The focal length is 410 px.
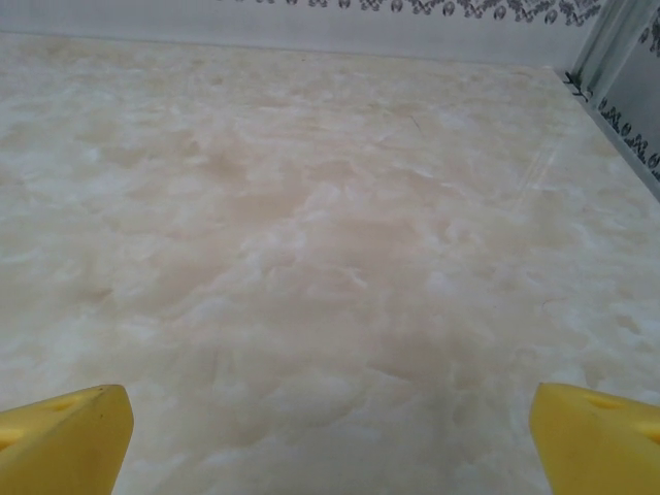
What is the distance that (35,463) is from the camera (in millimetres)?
65

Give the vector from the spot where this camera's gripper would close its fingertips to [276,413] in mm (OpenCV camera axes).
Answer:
(-25, 39, 94)

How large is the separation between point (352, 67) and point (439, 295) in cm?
30.3

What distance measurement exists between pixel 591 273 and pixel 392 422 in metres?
0.17

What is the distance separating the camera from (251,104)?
1.224 ft

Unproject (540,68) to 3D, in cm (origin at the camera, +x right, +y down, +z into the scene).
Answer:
(24.5, -21.3, 46.7)

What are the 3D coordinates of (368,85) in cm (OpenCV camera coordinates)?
(3.9, -17.0, 41.3)

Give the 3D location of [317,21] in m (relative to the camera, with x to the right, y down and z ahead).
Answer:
(-0.015, -0.268, 0.467)

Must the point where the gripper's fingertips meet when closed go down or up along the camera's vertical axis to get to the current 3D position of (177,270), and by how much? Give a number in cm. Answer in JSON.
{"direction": "up", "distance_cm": 2.4}

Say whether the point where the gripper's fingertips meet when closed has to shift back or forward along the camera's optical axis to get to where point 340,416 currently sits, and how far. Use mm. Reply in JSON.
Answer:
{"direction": "forward", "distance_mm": 95}

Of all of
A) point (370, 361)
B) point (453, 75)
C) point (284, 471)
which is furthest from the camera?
point (453, 75)

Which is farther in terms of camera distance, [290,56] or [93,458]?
[290,56]

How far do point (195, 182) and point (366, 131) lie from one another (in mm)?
153

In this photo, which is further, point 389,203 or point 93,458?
point 389,203

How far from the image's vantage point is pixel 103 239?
252mm

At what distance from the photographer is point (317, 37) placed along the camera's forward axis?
478 mm

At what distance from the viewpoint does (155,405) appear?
7.33 inches

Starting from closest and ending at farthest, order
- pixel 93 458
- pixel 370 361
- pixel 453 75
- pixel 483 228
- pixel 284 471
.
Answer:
pixel 93 458 → pixel 284 471 → pixel 370 361 → pixel 483 228 → pixel 453 75

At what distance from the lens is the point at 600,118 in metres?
0.46

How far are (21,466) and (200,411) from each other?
0.13 meters

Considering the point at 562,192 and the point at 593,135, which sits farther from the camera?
the point at 593,135

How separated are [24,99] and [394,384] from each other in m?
0.40

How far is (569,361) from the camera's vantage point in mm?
214

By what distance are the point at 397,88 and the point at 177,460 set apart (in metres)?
0.38

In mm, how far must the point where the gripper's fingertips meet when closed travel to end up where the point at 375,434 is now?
104

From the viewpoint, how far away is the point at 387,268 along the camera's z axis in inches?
9.87

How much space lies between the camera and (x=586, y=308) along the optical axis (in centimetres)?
23.8
